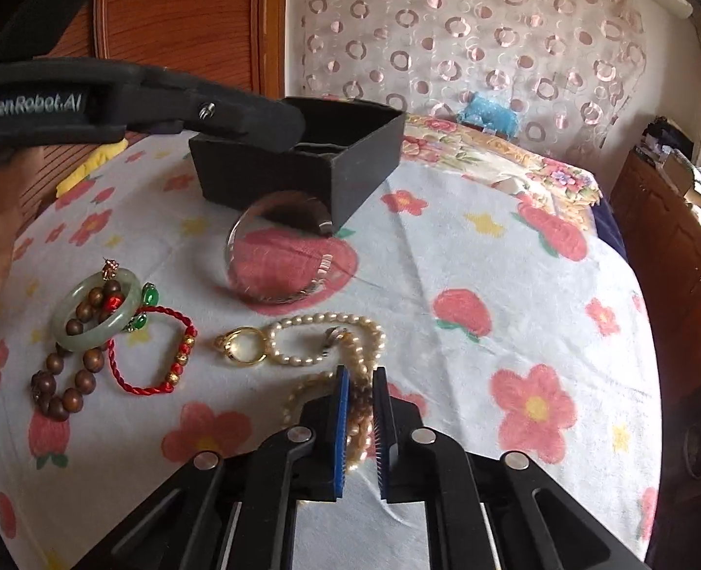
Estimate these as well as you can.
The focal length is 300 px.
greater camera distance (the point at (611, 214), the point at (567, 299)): point at (611, 214)
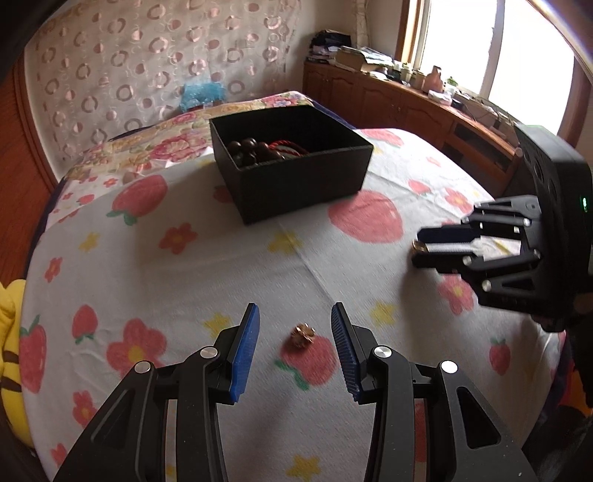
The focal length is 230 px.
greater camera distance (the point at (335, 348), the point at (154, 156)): point at (154, 156)
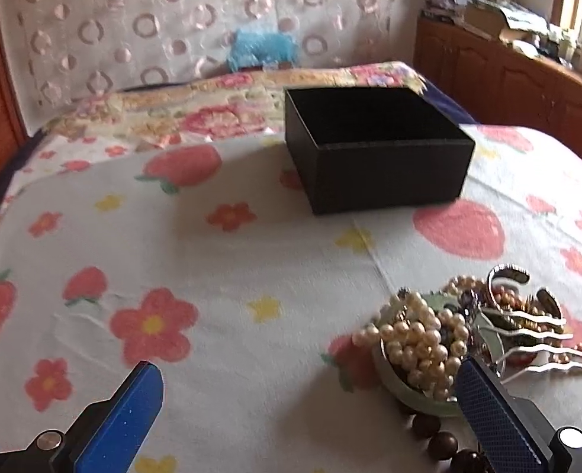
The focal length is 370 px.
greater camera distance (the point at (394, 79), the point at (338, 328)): point at (394, 79)
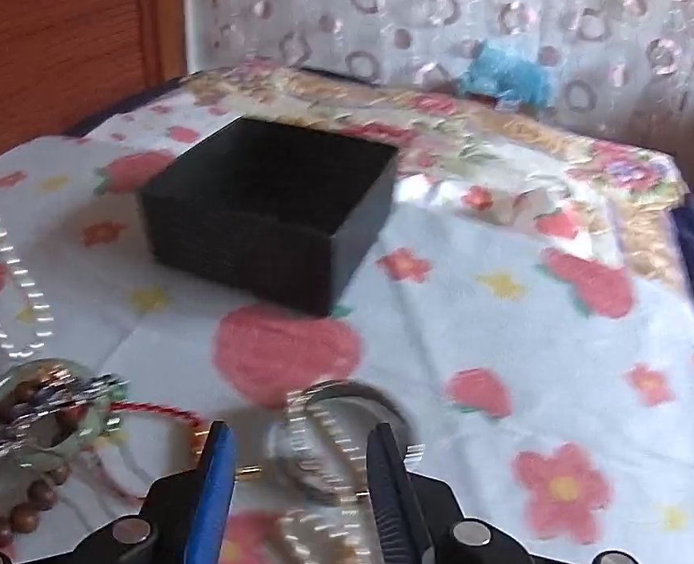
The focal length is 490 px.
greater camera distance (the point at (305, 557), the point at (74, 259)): point at (74, 259)
